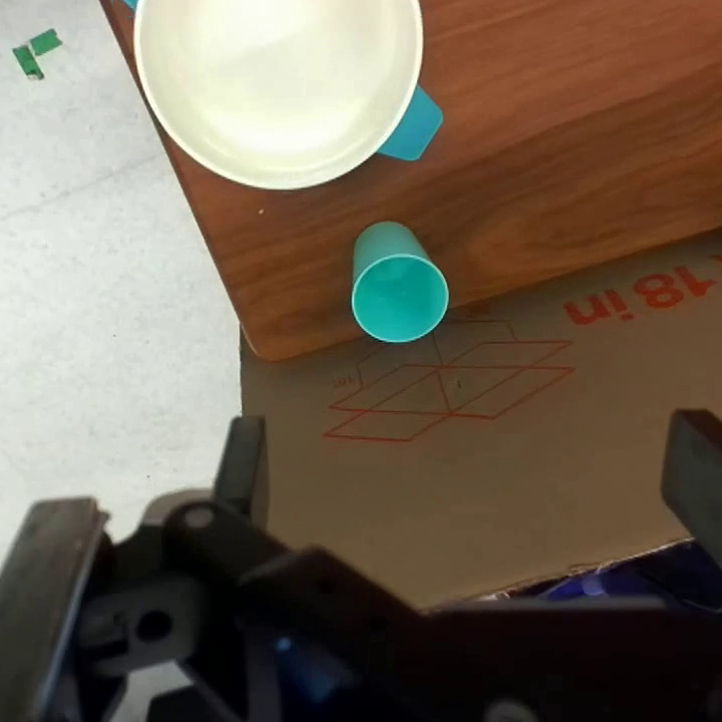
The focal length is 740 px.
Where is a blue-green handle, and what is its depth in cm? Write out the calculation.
Pixel: (415, 131)
Opposite edges: (398, 158), (432, 100)
Apparent size = sqrt((432 - 398)^2 + (158 - 100)^2) = 67 px
Real size ≈ 3.2 cm
Distance from the camera = focal length * real size / apparent size = 740 * 3.2 / 67 = 35.3 cm
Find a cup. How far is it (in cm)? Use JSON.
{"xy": [398, 279], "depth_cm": 40.9}
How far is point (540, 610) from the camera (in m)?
0.098
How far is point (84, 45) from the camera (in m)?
1.067
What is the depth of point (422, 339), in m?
0.460
